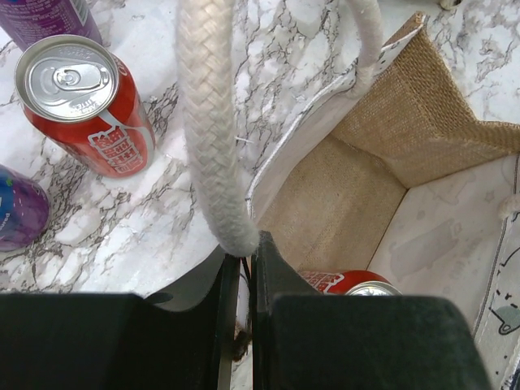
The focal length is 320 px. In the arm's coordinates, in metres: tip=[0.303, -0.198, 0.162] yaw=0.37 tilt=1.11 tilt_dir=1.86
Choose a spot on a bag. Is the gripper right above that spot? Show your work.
Bag: at (382, 122)
Where the gripper would land: (227, 256)
Offset right in the picture: about 0.114 m
Offset up in the picture: about 0.098 m
Picture right, in the arm's axes = (cos(yaw), sin(yaw)) = (cos(0.37), sin(0.37)) = (0.932, 0.362)
Picture up, in the arm's axes = (-sin(yaw), cos(yaw)) = (-0.362, 0.932)
Move = offset right * picture right + offset up * picture up = 0.114 * (0.932, 0.362) + 0.098 * (-0.362, 0.932) = (0.071, 0.133) m
Target = tip + move = (0.303, -0.198) + (0.071, 0.133) = (0.374, -0.065) m
Distance to move = sqrt(0.071^2 + 0.133^2) = 0.151 m
Lined up (within 0.02 m)? 0.151 >= 0.02, so no
